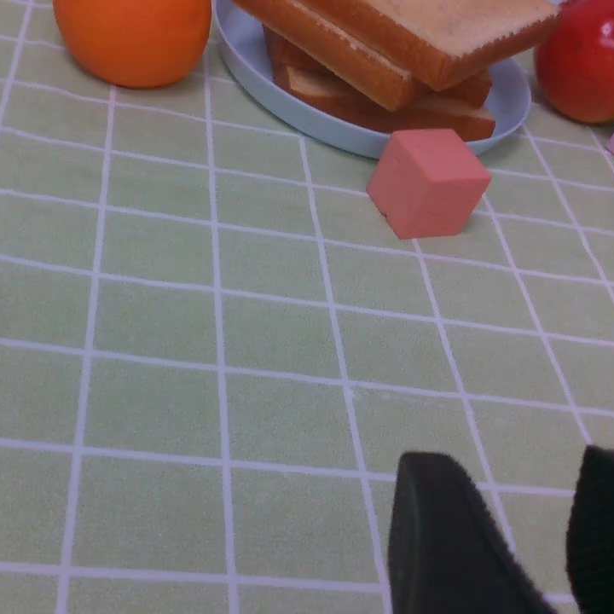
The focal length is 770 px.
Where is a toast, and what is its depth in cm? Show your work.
Pixel: (437, 112)
Edges: (282, 88), (493, 130)
Size in the image = sqrt((493 - 282)**2 + (130 - 88)**2) = 215 px
Real size ~ 11.7 cm
Distance = focal length * real size / size in the image = 770 * 11.7 / 215 = 41.9 cm
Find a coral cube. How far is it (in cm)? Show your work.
Pixel: (430, 180)
Edges: (396, 234), (456, 133)
Size in the image = sqrt((456 - 396)**2 + (234 - 133)**2) = 117 px
Real size ~ 5.4 cm
Distance = focal length * real size / size in the image = 770 * 5.4 / 117 = 35.5 cm
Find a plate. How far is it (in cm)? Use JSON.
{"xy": [350, 137], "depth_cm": 37.8}
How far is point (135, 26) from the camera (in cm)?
34.5
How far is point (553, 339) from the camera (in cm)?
32.7
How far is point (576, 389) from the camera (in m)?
0.309
